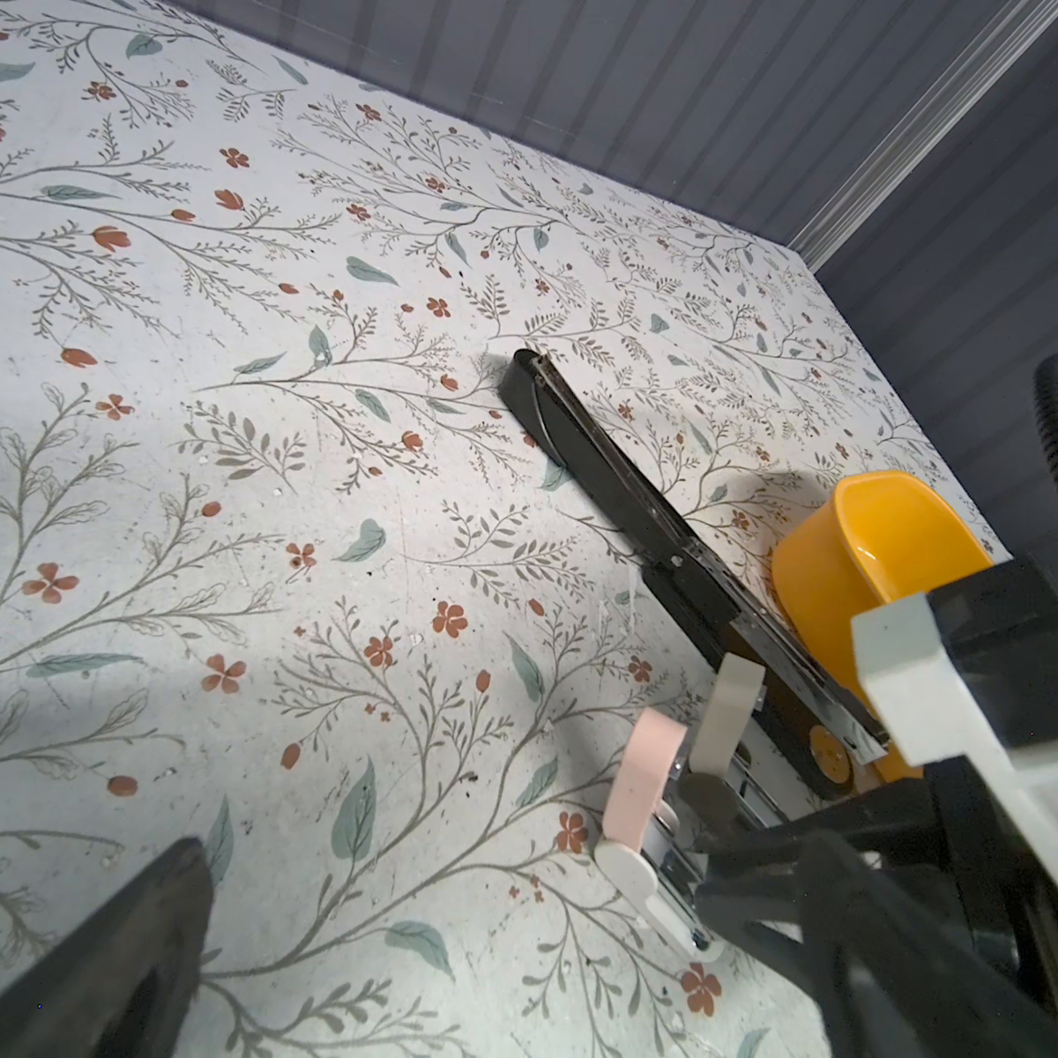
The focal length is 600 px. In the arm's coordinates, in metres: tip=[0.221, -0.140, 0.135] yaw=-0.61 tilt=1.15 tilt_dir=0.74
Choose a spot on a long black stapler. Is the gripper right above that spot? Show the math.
Long black stapler: at (616, 494)
Spot straight below the gripper: (321, 939)
Offset right in the image: about 0.127 m
Offset up in the image: about 0.197 m
Image right, in the arm's axes = (cos(yaw), sin(yaw)) = (cos(-0.61), sin(-0.61)) = (0.820, -0.573)
Image up, in the arm's axes = (-sin(yaw), cos(yaw)) = (0.573, 0.820)
Move = offset right * image right + offset up * image up = 0.127 * (0.820, -0.573) + 0.197 * (0.573, 0.820) = (0.217, 0.089) m
Target = tip + move = (0.221, -0.140) + (0.217, 0.089) = (0.438, -0.051) m
Distance to move = sqrt(0.217^2 + 0.089^2) = 0.235 m
Lined up (within 0.02 m)? 0.235 >= 0.02, so no
